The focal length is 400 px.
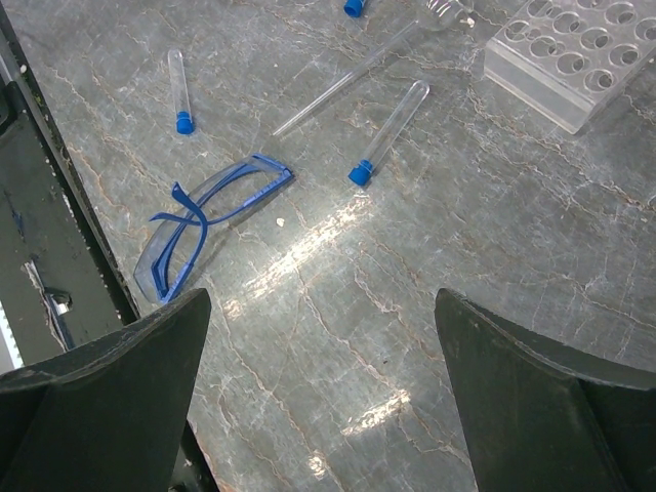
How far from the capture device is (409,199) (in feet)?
0.934

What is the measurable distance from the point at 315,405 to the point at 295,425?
0.021 m

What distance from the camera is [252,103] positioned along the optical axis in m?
0.339

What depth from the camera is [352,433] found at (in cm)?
27.3

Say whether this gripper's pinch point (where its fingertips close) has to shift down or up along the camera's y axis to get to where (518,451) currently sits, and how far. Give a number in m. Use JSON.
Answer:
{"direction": "down", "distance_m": 0.024}

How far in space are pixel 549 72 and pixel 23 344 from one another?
0.484 meters

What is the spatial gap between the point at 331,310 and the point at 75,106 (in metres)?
0.344

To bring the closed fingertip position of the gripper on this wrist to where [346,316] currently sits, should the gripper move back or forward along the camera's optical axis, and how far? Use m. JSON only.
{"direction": "forward", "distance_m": 0.138}

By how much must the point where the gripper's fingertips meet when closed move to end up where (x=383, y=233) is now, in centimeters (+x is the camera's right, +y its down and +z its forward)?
(4.3, -3.1, 13.8)

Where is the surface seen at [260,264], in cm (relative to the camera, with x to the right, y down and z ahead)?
(-5.1, 1.4, 31.4)

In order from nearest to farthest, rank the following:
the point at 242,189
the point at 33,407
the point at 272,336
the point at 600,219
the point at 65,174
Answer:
the point at 33,407 → the point at 600,219 → the point at 272,336 → the point at 242,189 → the point at 65,174

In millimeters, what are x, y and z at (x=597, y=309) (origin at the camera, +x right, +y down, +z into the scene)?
(163, 37, 239)

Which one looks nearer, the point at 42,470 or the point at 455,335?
the point at 42,470

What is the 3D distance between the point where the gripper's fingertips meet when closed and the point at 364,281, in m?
0.140

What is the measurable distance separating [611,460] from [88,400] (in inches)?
3.55

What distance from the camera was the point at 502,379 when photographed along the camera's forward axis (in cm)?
9.5

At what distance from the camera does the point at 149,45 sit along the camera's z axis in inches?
15.27

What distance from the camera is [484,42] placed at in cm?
28.5

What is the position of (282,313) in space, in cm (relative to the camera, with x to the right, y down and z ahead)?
(-3.3, 5.0, 30.2)

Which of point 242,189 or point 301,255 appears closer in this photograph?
point 301,255

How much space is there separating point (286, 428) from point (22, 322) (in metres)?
0.285

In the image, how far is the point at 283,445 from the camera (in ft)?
0.942

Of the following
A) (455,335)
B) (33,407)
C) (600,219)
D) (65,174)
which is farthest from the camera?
(65,174)

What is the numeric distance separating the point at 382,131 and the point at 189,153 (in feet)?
0.563

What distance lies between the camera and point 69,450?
6.9cm

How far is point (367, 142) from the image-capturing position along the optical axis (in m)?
0.301

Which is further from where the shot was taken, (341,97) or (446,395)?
(341,97)
